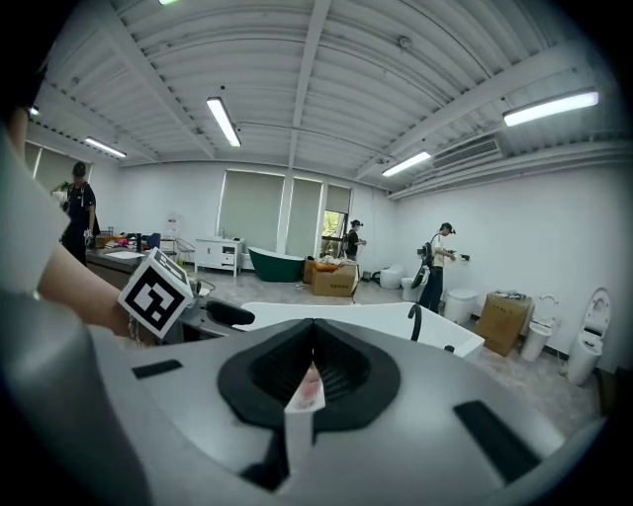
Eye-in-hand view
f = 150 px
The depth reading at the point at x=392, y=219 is four hundred four centimetres.
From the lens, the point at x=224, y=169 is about three hundred thirteen centimetres away.
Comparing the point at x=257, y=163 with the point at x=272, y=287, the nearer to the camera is the point at x=272, y=287.
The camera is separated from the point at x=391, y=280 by three hundred thirty-seven centimetres.
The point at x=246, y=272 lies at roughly three hundred forty-two centimetres from the camera.
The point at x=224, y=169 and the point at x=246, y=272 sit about two hundred sixty-five centimetres from each other.
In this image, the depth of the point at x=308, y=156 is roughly three hundred three centimetres.
